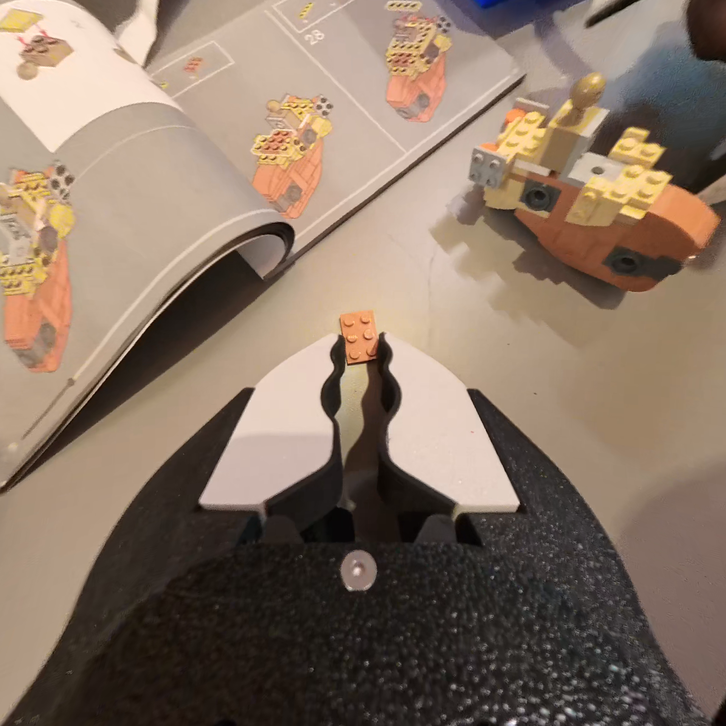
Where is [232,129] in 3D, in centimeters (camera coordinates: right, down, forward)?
(-6.7, -11.9, 15.6)

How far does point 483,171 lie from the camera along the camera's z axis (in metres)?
0.142

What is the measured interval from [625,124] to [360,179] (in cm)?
16.6

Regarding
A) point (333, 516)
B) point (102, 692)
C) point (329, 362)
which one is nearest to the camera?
point (102, 692)

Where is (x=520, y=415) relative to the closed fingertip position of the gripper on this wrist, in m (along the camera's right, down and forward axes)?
(0.077, 0.036, 0.005)

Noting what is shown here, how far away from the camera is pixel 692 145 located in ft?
0.599

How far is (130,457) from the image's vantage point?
0.130 meters

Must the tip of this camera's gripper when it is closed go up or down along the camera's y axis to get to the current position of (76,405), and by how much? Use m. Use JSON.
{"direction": "down", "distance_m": 0.027}

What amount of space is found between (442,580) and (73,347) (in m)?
0.143

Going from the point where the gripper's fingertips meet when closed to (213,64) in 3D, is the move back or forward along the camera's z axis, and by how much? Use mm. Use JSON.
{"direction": "forward", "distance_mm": 18}

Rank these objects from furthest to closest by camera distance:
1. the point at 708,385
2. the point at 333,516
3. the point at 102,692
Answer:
the point at 708,385
the point at 333,516
the point at 102,692

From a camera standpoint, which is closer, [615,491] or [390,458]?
[390,458]

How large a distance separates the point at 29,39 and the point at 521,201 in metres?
0.203

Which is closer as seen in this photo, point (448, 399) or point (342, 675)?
point (342, 675)

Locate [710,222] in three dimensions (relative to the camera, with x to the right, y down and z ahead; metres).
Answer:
(0.136, -0.055, 0.119)

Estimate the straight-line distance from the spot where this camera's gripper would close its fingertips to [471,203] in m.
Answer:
0.098

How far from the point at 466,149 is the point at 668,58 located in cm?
15.5

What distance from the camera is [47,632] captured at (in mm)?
117

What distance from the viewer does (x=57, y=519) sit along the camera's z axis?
124mm

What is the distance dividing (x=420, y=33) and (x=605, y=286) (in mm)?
179

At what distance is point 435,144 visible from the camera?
16.4 cm

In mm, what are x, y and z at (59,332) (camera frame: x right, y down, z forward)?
(-114, -11, 114)

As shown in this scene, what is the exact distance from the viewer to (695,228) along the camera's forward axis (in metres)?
0.118

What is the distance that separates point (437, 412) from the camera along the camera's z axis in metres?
0.086

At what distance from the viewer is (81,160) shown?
0.350ft

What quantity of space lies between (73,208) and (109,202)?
13mm

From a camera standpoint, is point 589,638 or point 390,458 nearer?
point 589,638
